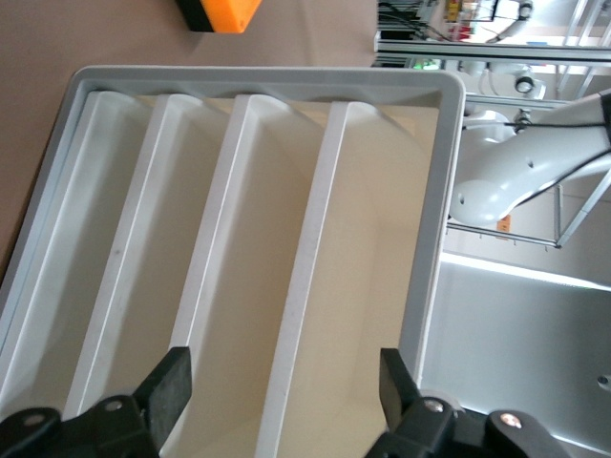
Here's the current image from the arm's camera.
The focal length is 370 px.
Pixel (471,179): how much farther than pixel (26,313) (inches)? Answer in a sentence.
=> From the camera, pixel (471,179) is more distant than pixel (26,313) by 12.9in.
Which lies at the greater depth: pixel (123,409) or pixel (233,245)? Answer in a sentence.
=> In this photo, of pixel (123,409) and pixel (233,245), the more distant one is pixel (233,245).
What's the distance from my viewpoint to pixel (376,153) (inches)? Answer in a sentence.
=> Along the camera's viewing axis, pixel (376,153) is 9.5in out.
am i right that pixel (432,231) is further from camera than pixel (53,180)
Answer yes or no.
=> No.
